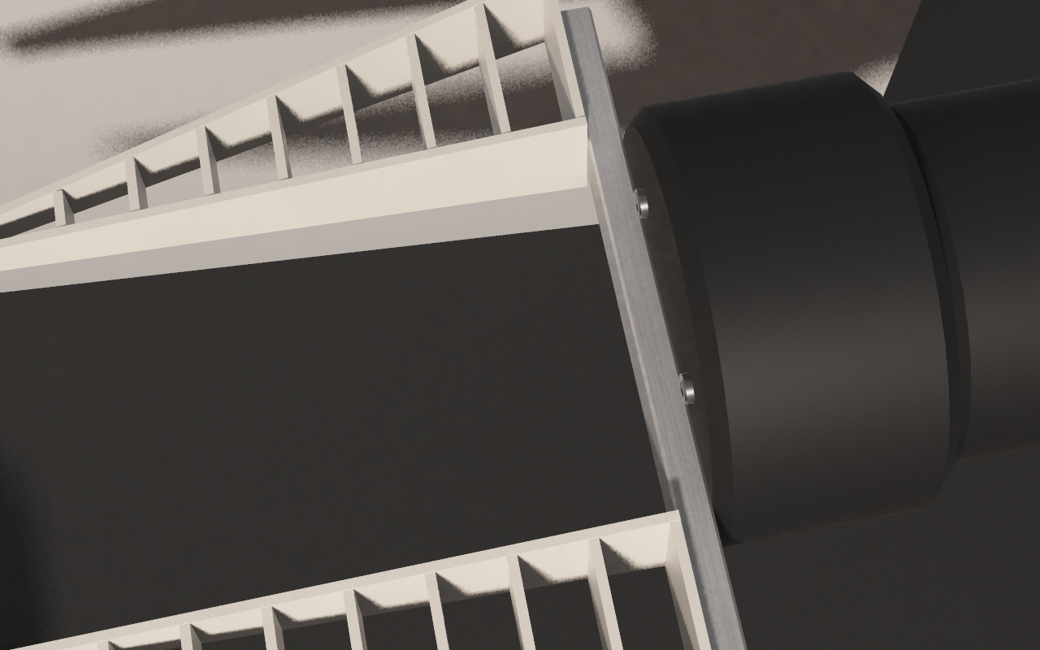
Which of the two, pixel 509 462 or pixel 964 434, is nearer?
pixel 964 434

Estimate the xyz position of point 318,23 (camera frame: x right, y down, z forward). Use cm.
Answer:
(-4.4, -6.5, 43.2)

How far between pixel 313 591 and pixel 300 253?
0.250 m

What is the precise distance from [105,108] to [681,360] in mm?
189

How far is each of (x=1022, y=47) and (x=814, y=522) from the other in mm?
295

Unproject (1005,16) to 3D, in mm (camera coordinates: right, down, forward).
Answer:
(141, -90, 582)

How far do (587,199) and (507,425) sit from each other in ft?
0.212

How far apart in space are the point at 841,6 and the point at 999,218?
15.6 cm

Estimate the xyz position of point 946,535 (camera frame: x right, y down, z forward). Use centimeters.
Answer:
(11.3, 5.6, 53.0)

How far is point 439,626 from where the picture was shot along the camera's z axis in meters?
0.307

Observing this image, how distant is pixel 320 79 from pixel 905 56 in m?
0.271

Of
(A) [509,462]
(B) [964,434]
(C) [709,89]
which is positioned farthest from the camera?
(A) [509,462]

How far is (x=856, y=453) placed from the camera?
12.15 inches

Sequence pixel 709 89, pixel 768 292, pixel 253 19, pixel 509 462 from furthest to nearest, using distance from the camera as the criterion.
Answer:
pixel 509 462, pixel 709 89, pixel 253 19, pixel 768 292

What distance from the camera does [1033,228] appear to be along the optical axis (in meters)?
0.309

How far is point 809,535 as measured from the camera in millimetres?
530

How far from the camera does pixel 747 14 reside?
453mm

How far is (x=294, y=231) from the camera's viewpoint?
1.761 feet

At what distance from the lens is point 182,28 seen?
426 millimetres

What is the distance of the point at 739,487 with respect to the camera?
30.9cm

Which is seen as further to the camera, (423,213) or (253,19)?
(423,213)

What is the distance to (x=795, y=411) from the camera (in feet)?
0.993

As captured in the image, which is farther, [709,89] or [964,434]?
[709,89]
